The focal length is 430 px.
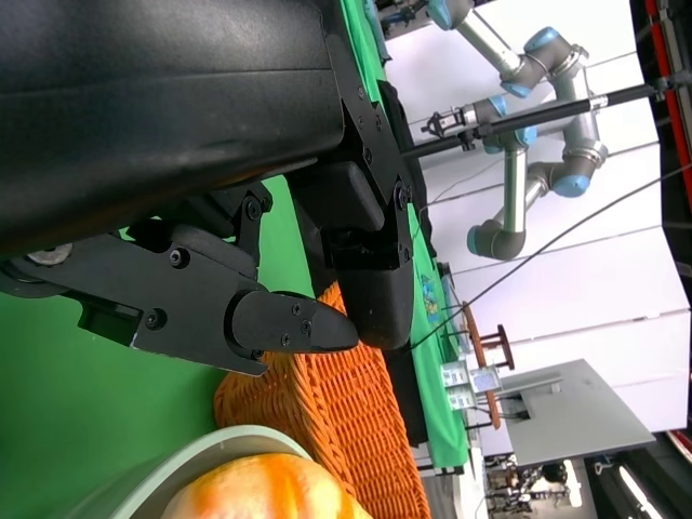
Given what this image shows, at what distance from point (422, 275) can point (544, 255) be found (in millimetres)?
1352

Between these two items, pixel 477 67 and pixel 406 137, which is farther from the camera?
pixel 477 67

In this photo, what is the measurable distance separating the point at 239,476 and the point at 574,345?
7.267 ft

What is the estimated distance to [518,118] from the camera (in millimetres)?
779

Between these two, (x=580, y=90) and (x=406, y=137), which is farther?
(x=580, y=90)

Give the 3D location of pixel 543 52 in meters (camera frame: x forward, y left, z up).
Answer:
(1.522, -0.696, 0.758)

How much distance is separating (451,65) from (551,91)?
1.650ft

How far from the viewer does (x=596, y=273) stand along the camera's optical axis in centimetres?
202.2

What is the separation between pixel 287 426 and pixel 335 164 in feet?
0.562

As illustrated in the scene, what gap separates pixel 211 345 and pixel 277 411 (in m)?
0.153

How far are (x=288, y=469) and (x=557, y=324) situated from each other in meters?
2.167

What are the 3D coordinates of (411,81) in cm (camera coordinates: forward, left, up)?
(197.1, -27.7, 83.8)

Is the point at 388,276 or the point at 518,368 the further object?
the point at 518,368

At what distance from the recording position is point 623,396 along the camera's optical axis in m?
2.086

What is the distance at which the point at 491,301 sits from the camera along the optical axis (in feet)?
7.107

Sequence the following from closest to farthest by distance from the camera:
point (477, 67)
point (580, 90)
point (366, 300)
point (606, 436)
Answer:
point (366, 300) < point (606, 436) < point (580, 90) < point (477, 67)

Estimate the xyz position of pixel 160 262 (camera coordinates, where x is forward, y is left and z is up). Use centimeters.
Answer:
(9.7, 4.4, 0.0)

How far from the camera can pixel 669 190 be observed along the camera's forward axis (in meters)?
4.333

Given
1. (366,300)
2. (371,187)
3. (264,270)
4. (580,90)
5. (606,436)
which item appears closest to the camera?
(371,187)

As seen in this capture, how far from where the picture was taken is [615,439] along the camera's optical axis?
1.153 m

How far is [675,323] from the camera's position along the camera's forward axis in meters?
1.926

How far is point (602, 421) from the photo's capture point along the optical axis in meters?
1.233

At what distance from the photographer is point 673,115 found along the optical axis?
4.104 m
